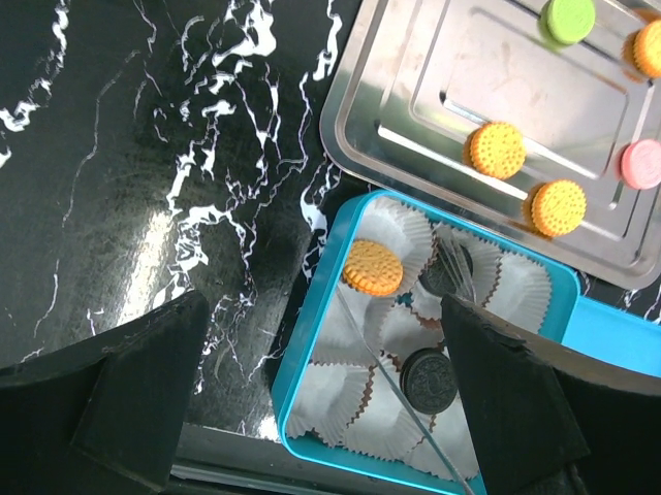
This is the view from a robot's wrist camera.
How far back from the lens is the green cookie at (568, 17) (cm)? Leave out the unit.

34.1

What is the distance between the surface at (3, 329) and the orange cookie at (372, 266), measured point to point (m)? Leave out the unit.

0.252

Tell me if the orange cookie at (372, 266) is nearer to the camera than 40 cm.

Yes.

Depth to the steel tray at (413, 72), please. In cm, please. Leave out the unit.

32.1

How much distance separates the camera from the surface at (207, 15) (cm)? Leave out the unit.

28.5

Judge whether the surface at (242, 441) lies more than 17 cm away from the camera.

Yes.

